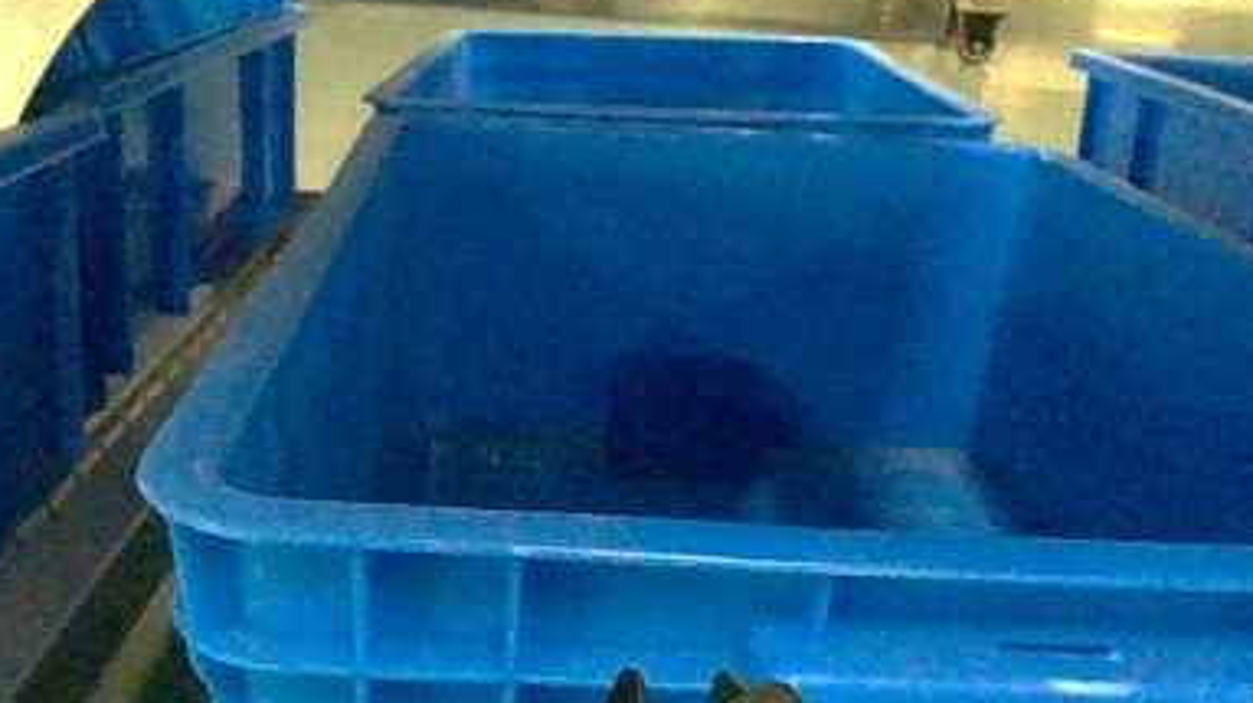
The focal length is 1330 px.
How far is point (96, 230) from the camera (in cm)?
61.6
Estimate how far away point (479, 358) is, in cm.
64.0
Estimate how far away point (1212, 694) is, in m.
0.222
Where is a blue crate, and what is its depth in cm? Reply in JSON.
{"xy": [616, 76], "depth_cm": 102.8}
